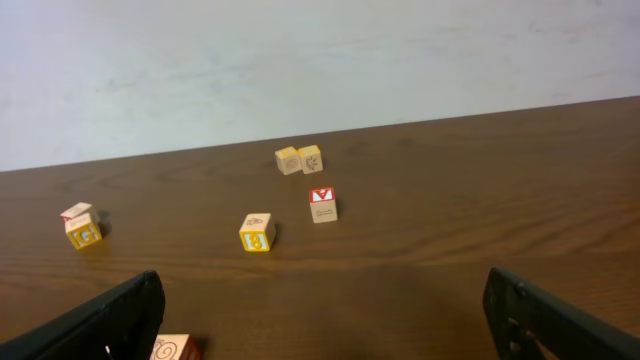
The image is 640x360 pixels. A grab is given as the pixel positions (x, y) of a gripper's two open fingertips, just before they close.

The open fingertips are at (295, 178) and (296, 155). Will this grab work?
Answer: Yes

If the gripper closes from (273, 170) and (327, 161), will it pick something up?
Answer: Yes

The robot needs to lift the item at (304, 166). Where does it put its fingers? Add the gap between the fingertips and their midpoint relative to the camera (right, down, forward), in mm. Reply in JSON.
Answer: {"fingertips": [[274, 168], [327, 164]], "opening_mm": 84, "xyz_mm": [-25, -19, 497]}

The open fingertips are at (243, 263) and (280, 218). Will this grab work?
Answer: Yes

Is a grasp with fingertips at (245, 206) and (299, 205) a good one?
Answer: No

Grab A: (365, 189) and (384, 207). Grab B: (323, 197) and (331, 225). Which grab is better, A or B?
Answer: B

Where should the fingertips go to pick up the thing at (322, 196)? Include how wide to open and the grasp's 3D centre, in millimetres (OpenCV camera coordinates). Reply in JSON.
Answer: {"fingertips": [[304, 223], [345, 201]], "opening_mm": 61, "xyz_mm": [11, 40, 390]}

